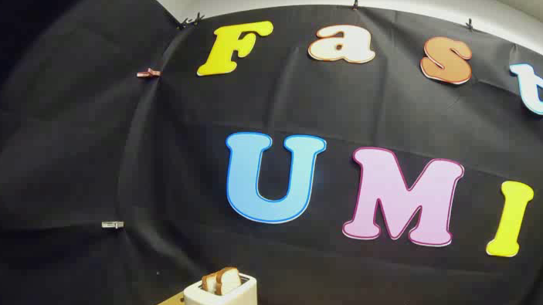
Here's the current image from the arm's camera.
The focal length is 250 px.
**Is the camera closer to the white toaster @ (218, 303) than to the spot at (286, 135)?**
Yes.

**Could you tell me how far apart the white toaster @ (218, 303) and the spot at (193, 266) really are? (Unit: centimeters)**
Approx. 44.5 centimeters.

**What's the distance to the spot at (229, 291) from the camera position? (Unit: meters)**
Approx. 0.556 meters.

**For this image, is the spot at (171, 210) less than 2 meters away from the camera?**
Yes.

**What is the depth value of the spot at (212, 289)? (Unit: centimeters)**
Approx. 55.4 centimeters.

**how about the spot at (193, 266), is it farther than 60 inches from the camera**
No.

